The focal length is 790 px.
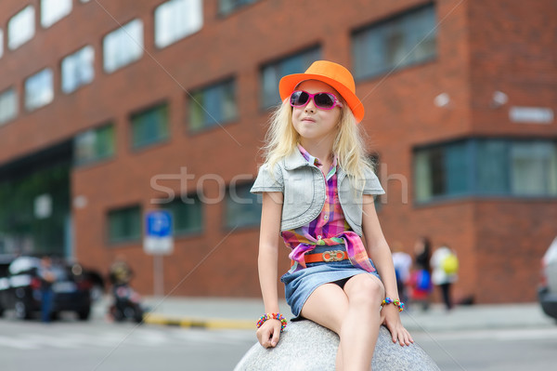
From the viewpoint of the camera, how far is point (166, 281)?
29203mm

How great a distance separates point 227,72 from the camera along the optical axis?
86.5ft

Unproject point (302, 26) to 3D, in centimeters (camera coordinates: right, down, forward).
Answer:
(70, -468, 2322)

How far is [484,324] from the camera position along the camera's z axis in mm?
13695

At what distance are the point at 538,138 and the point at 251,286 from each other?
33.6 ft

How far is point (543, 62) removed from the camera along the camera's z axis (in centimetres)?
1961

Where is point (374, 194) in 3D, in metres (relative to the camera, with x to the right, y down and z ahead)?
(0.41, 0.04, 3.39)

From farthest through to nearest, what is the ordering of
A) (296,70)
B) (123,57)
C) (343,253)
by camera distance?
(123,57) > (296,70) > (343,253)

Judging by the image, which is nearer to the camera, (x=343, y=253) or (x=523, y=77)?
(x=343, y=253)

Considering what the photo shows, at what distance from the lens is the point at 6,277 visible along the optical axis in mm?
20625

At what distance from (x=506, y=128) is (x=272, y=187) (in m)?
17.0

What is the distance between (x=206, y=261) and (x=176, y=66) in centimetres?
721

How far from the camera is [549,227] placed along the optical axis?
1945 cm

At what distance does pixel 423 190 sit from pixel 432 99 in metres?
2.35

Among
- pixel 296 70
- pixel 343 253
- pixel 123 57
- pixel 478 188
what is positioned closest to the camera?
pixel 343 253

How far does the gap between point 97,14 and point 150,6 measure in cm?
411

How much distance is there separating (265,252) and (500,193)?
16979 mm

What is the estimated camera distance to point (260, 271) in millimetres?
3221

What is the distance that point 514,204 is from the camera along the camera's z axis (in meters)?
19.3

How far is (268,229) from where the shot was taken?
10.8 ft

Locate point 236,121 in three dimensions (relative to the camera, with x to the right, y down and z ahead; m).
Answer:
(-1.39, -2.11, 25.94)

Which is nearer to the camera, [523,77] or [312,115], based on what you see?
[312,115]

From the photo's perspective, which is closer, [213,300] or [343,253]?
[343,253]
